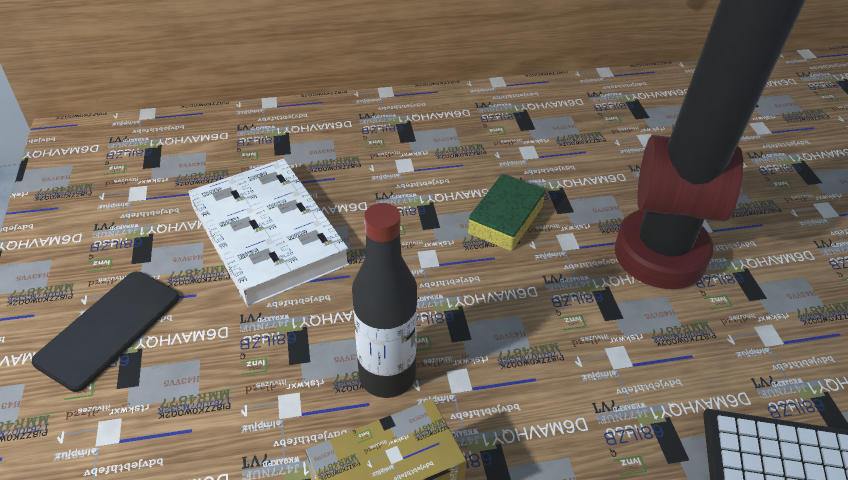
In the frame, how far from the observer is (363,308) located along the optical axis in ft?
2.21

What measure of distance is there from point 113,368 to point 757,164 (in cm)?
86.2

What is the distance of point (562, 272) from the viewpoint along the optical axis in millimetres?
892

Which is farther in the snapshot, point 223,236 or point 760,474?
point 223,236

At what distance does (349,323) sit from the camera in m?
0.83

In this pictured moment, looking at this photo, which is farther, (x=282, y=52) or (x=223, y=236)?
(x=282, y=52)

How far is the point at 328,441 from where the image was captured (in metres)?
0.65

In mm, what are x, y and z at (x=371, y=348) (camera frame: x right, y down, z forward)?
(-50, 103, 710)

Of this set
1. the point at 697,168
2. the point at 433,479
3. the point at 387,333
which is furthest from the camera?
the point at 697,168

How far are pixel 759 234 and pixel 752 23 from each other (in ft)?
1.29

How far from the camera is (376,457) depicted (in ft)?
2.09

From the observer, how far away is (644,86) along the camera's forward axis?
116.7cm

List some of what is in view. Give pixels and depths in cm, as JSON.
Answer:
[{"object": "book", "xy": [268, 231], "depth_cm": 89.0}, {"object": "sponge", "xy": [506, 211], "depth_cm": 91.9}]

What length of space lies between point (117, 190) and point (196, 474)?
0.44m

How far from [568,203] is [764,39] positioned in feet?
1.24

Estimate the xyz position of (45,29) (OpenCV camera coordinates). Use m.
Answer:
(-0.501, -0.279, 0.991)

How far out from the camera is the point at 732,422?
0.73m

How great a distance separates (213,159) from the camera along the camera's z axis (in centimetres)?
102.6
